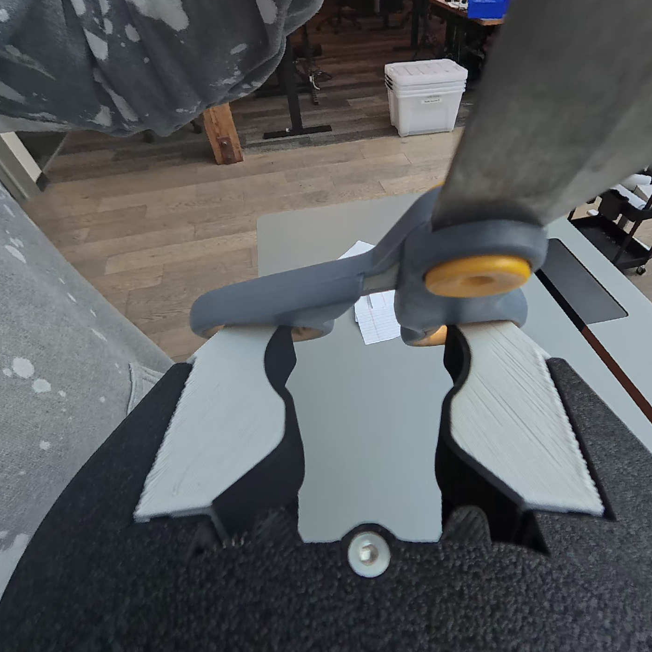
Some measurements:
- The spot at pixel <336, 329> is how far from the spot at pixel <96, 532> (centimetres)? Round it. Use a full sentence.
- The distance from the spot at pixel <96, 532> to the spot at pixel <336, 329> is 65 cm.
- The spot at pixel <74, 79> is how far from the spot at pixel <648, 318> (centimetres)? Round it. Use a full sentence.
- The distance from the spot at pixel <648, 318> to the spot at pixel <74, 79> is 88 cm.
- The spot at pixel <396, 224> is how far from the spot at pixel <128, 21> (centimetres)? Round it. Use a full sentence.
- The distance from the spot at pixel <128, 21> to the spot at pixel <396, 224> is 30 cm.
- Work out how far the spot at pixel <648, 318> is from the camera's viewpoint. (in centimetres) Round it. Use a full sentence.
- The range from the camera to the spot at pixel <648, 318> is 63 cm.
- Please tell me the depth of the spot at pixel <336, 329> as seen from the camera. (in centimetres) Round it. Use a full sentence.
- The distance from the camera to the spot at pixel <336, 329> is 71 cm.
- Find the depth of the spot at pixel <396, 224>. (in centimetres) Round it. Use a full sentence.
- The range from the camera to the spot at pixel <396, 224> is 8 cm.
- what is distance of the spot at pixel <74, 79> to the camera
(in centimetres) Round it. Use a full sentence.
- The distance from the camera to the spot at pixel <74, 79> is 30 cm.
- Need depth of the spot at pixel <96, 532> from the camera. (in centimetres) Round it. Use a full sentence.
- The spot at pixel <96, 532> lies at roughly 6 cm from the camera.
